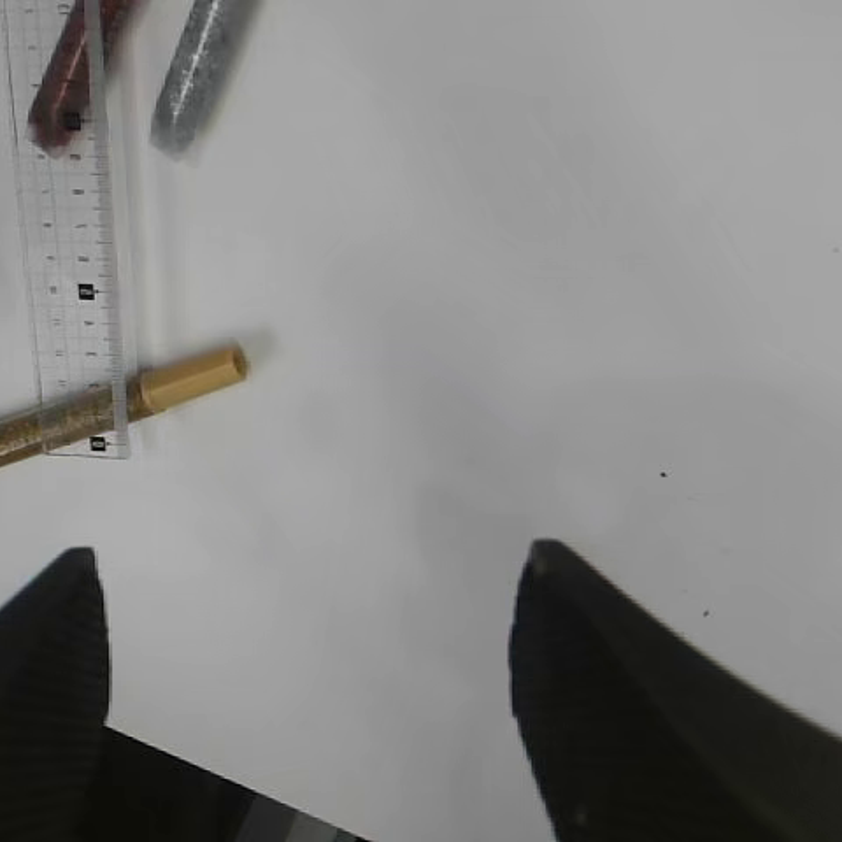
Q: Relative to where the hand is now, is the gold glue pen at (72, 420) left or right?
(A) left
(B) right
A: A
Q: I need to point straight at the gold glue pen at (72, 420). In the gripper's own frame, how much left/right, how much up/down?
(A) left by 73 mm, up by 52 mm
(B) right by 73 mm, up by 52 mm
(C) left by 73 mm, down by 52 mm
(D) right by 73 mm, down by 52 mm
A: C
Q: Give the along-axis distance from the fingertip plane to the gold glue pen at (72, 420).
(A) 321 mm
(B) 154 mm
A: B
